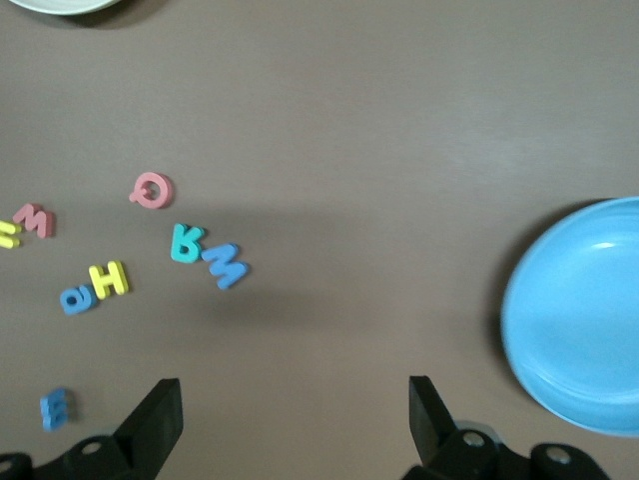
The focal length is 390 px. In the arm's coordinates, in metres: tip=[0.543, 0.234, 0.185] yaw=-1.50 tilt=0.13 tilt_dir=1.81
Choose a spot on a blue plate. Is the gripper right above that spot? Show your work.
Blue plate: at (571, 302)
Where the gripper would land: (333, 279)
Gap right in the image ≈ 0.203 m
Gap up in the image ≈ -0.016 m
Image right, in the arm's axes = (cos(yaw), sin(yaw)) = (cos(-1.50), sin(-1.50)) = (0.071, -0.997)
Image up, in the arm's axes = (-sin(yaw), cos(yaw)) = (0.997, 0.071)
Move = gap right × image right + gap up × image up = 0.203 × (0.071, -0.997) + (-0.016) × (0.997, 0.071) = (-0.002, -0.204) m
Target = tip + move = (0.543, 0.234) + (-0.002, -0.204) = (0.541, 0.030) m
Length of the move = √((-0.002)² + (-0.204)²) = 0.204 m
Lined up (within 0.02 m)? 0.204 ≥ 0.02, so no
